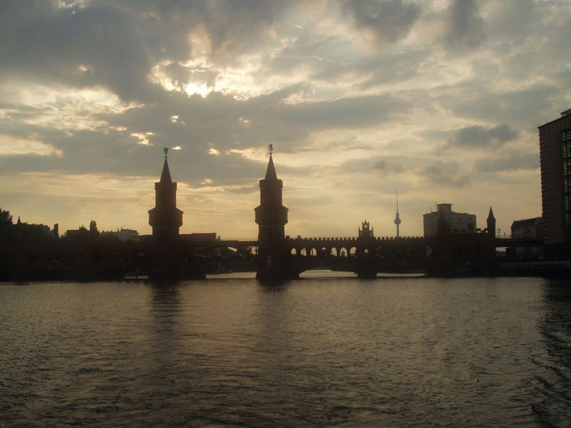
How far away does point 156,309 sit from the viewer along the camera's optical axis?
4481cm

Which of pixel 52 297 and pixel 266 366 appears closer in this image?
pixel 266 366

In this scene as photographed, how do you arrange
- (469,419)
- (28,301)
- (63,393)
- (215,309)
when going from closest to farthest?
1. (469,419)
2. (63,393)
3. (215,309)
4. (28,301)

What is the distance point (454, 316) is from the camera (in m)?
37.8

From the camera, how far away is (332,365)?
22250 millimetres

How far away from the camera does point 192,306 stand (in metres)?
47.1

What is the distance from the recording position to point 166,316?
129 ft

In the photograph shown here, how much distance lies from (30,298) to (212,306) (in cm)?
2304

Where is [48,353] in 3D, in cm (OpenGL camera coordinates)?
(-1017, -600, -2544)

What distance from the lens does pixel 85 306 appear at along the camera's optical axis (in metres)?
48.4

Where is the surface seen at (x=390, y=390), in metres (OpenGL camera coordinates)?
(3.26, -5.50, -18.39)

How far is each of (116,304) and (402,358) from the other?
108ft

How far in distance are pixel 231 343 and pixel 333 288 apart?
4726 centimetres

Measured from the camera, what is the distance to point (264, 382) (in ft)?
64.4

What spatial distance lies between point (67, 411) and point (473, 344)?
17.7 m

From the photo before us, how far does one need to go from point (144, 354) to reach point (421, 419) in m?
13.2

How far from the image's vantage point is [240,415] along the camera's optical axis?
16.1 m

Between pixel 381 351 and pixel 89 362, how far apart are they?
11910 mm

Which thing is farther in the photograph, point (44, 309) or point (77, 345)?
point (44, 309)

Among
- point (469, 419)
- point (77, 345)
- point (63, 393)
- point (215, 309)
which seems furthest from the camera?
point (215, 309)

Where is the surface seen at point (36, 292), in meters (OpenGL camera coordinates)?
(-29.40, -9.25, -69.94)

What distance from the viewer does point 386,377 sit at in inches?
793
